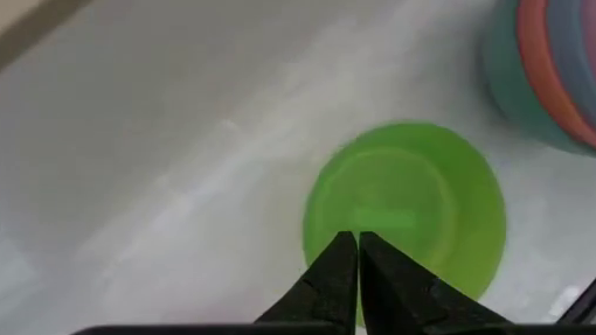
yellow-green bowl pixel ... x=403, y=208
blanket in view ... Nope.
